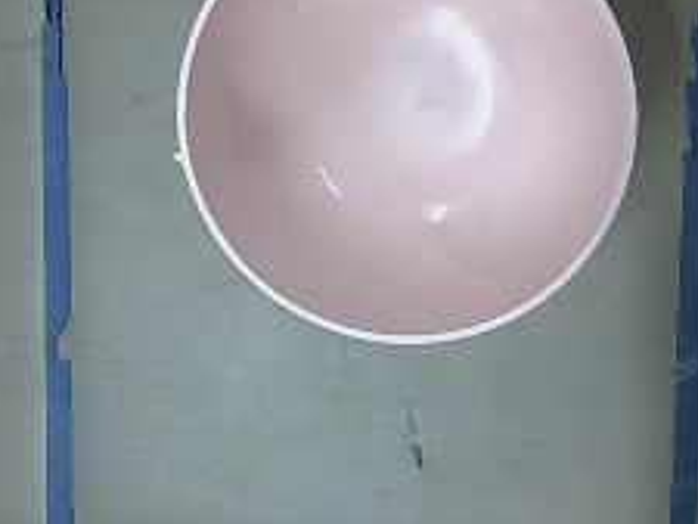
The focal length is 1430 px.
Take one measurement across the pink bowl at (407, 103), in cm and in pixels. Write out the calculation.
True size ≈ 14.8 cm
Edge pixels: (178, 114), (634, 114)
Size in pixels = 634 − 178 = 456 px
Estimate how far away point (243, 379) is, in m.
0.539
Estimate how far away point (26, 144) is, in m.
0.530
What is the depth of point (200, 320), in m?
0.537
